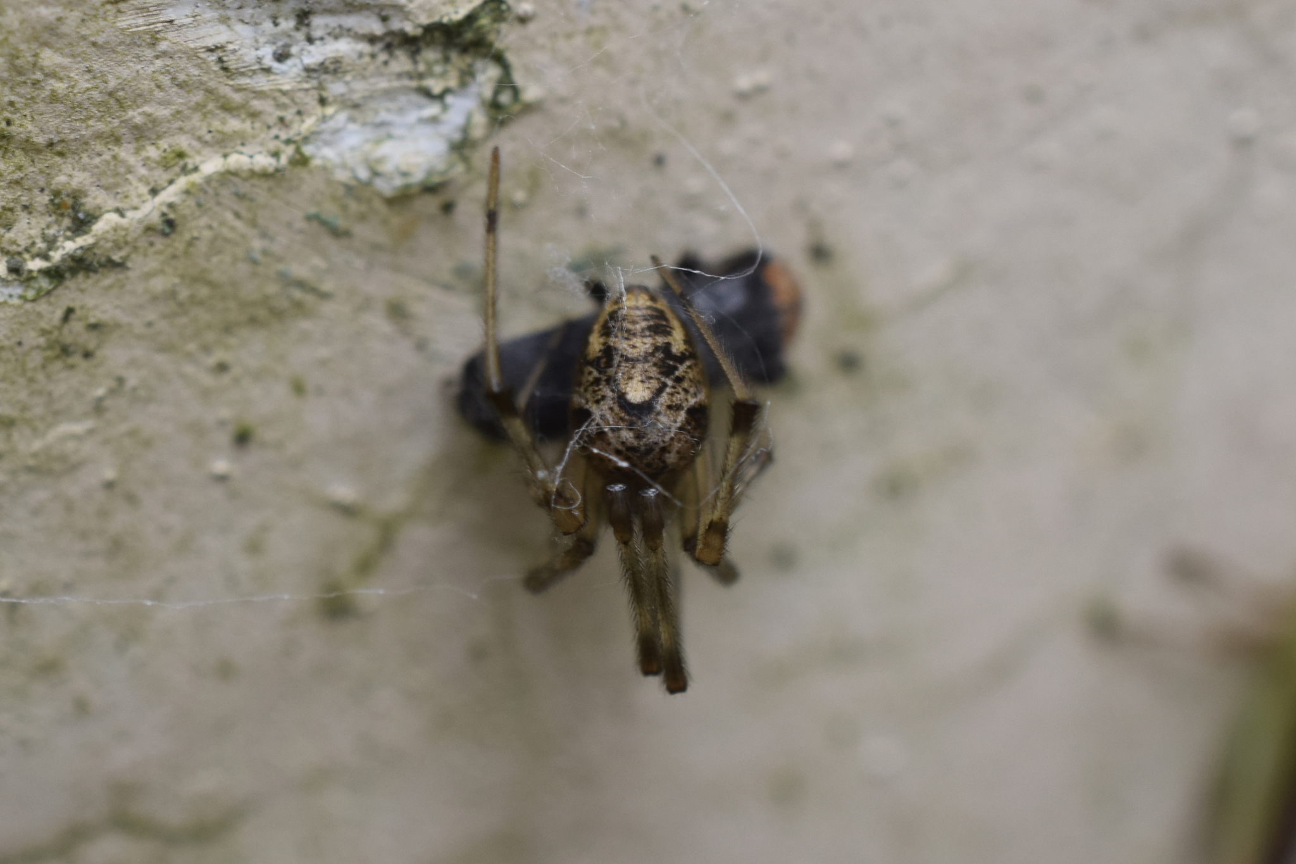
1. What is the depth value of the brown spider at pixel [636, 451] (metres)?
0.017m
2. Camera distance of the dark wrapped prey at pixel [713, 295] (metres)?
0.020m
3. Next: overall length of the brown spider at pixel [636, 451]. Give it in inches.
0.4in
